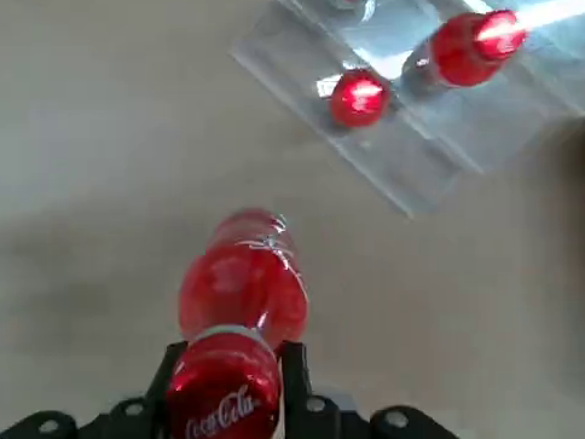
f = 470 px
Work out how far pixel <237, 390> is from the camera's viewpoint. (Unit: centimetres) 11.1
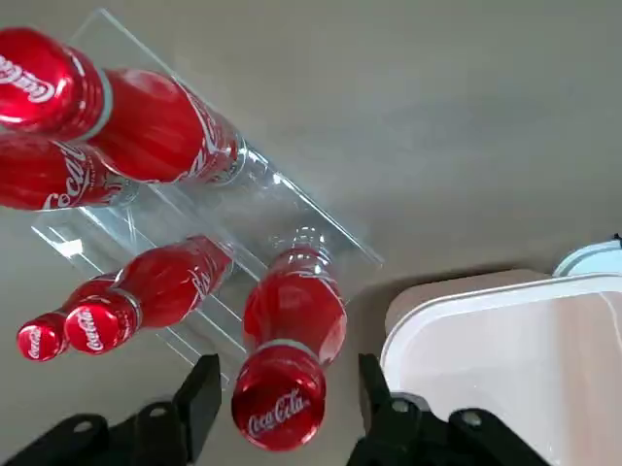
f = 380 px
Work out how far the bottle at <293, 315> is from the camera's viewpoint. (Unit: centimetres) 15.1
